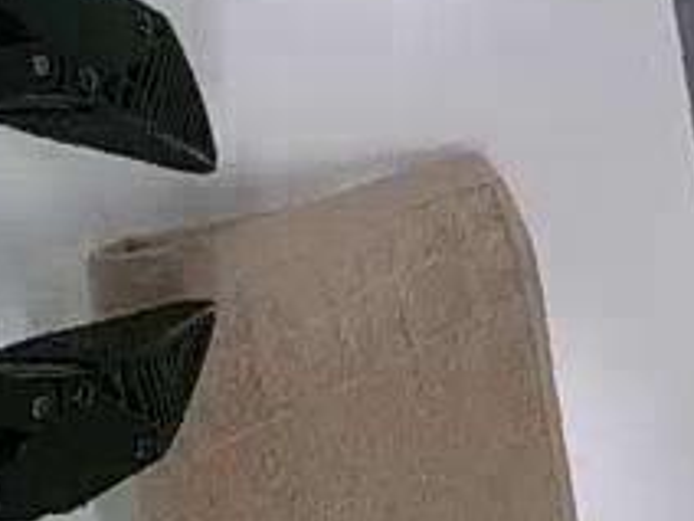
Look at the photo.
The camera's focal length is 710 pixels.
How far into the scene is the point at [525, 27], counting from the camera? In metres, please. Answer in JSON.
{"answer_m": 0.311}

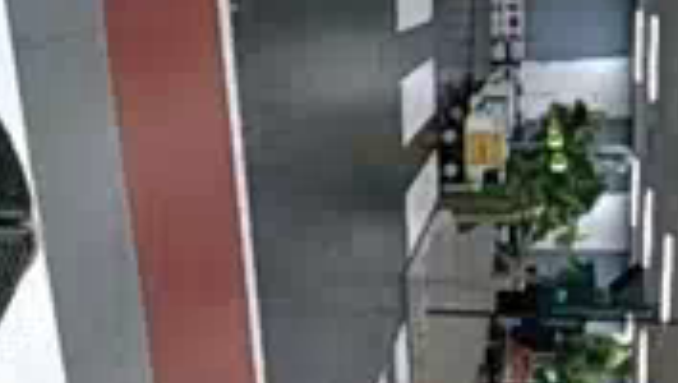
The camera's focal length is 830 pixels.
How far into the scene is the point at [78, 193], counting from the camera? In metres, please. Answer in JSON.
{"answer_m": 2.064}

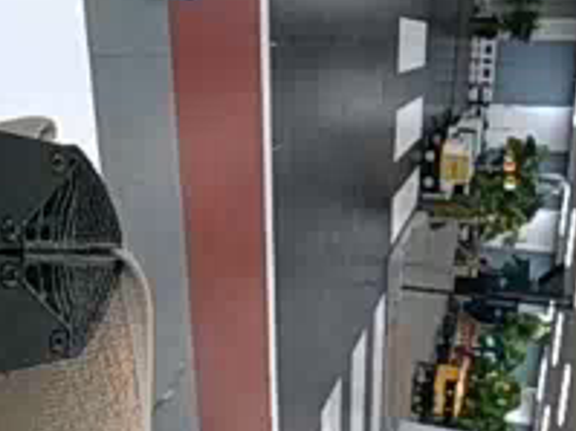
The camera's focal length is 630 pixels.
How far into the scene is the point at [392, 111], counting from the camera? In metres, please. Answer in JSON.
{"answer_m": 6.510}

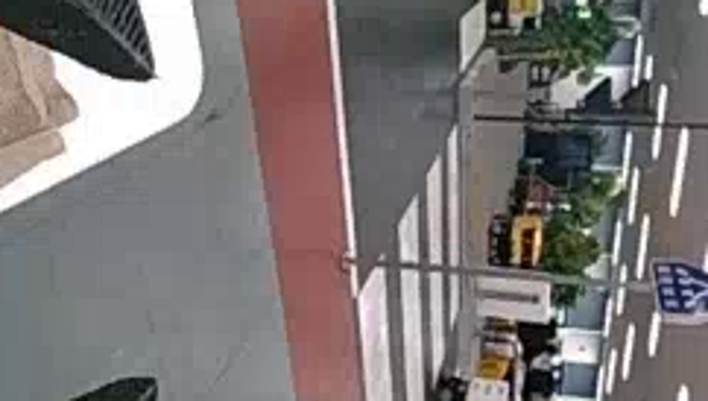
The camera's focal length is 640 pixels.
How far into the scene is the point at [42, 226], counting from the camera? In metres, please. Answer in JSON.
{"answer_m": 1.381}

